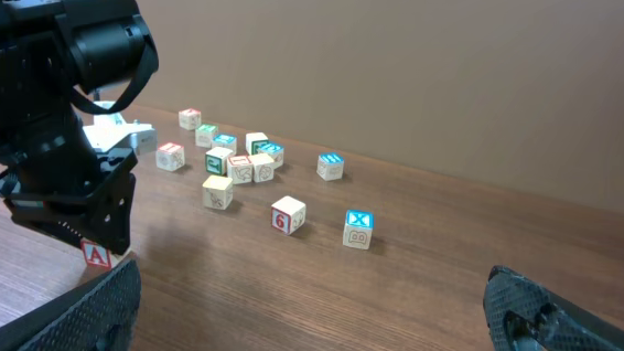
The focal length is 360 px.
Can you tell me the distance from the gripper's fingers to the cube near (288, 208)? Answer: roughly 32.1 centimeters
